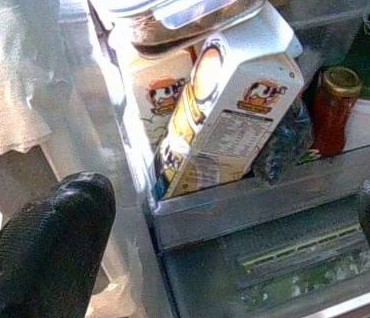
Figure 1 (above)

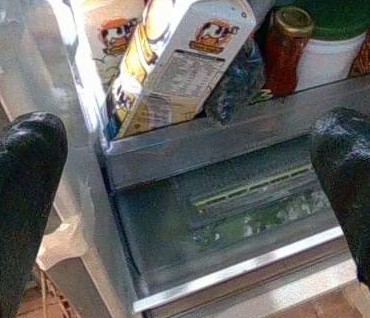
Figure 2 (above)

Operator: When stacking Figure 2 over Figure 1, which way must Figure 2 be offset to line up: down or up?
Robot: Down
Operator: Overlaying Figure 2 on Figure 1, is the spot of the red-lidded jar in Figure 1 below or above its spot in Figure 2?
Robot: Below
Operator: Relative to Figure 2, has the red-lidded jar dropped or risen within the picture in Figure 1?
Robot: Dropped
